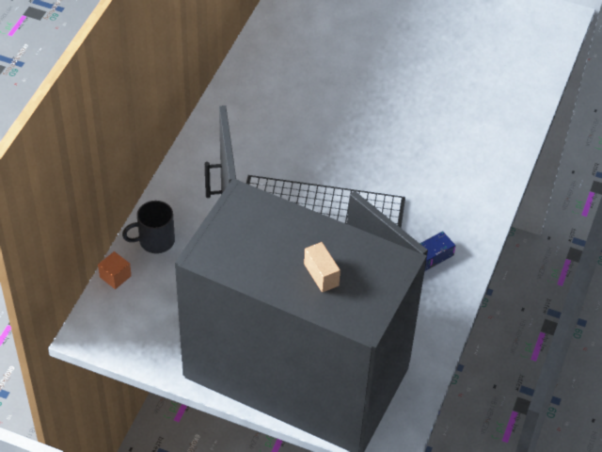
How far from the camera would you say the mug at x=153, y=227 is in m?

3.13 m

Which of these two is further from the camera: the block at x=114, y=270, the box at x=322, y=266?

the block

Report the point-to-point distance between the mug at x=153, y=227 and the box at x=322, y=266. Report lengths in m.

0.69 m

